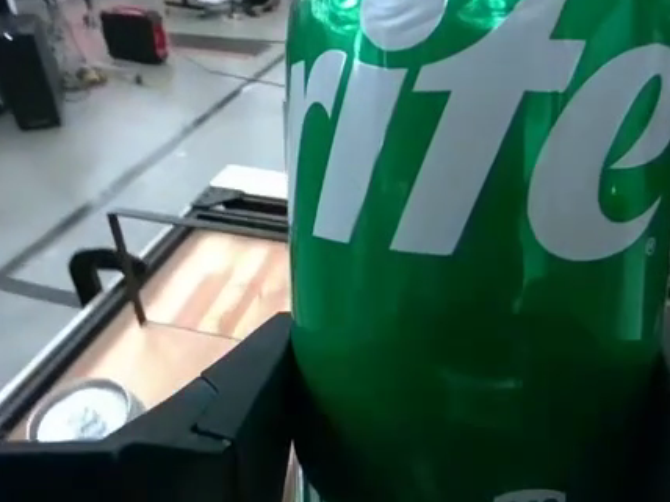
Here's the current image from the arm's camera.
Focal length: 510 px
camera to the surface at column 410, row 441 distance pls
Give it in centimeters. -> Roughly 7.5 centimetres
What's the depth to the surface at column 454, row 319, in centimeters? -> Roughly 6.9 centimetres
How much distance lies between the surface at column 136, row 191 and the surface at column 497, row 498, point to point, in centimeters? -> Roughly 272.4 centimetres
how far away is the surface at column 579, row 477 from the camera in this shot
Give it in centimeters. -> Roughly 7.5 centimetres
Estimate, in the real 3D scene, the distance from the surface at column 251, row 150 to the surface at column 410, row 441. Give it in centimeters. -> Roughly 297.2 centimetres
